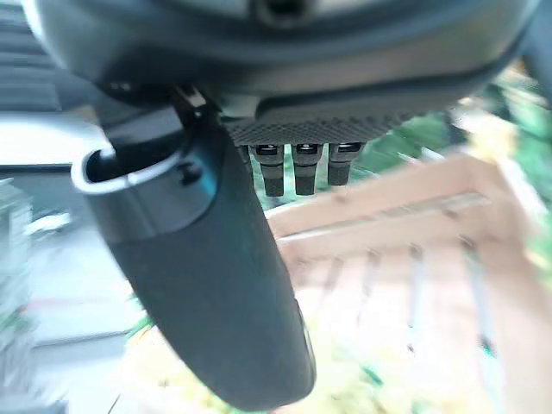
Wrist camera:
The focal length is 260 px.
<question>Order the spot at pixel (155, 270) and the spot at pixel (337, 15) by distance to the camera: which is closest?</question>
<answer>It's the spot at pixel (337, 15).</answer>
<question>what is distance of the spot at pixel (371, 258) to the camera
I need it in mm.</question>
<answer>The spot at pixel (371, 258) sits about 457mm away.</answer>
<question>Estimate how far from the lens the spot at pixel (150, 317) is. I need it in mm.</question>
<answer>Estimated at 74mm.</answer>
<question>Find the distance between the spot at pixel (244, 270) and the camera. I need it in mm.</question>
<answer>Maybe 72mm.</answer>
<question>Need depth of the spot at pixel (143, 257) from the camera. I need it in mm.</question>
<answer>It's 63mm away.</answer>
<question>How far are the spot at pixel (205, 310) and the spot at pixel (371, 258) from each other in mm?</question>
<answer>429mm or so.</answer>
<question>What's the camera depth reading for the spot at pixel (205, 310) in mm?</question>
<answer>About 74mm from the camera.</answer>
